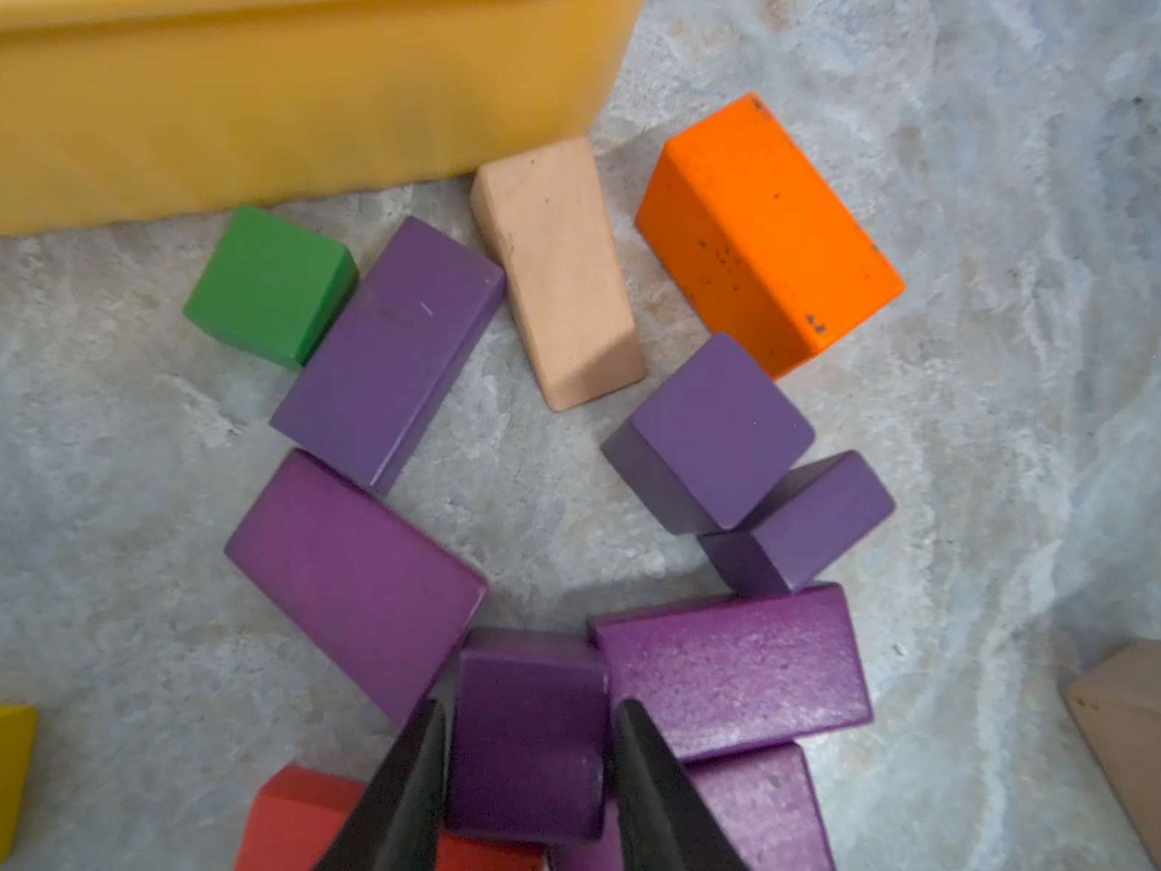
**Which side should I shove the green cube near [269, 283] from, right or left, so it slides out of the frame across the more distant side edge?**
Left.

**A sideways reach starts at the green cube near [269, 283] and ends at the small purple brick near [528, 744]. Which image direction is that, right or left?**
Right.

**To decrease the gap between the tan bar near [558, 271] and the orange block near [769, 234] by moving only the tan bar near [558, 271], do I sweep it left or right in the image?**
Right.

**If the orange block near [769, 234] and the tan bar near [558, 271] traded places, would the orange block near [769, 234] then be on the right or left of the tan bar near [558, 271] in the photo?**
Left.

